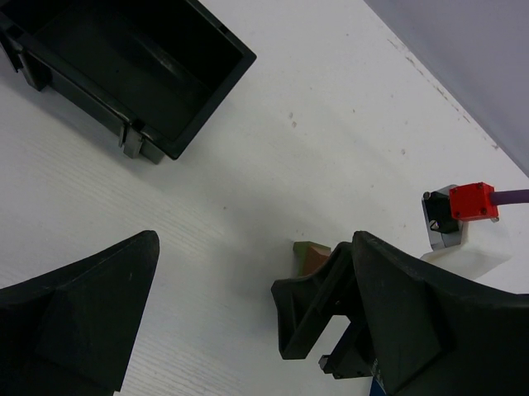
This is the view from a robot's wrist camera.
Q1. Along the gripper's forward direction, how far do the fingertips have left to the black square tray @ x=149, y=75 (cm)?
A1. 21.5 centimeters

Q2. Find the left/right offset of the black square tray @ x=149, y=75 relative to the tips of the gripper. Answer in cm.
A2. left 10.6 centimeters

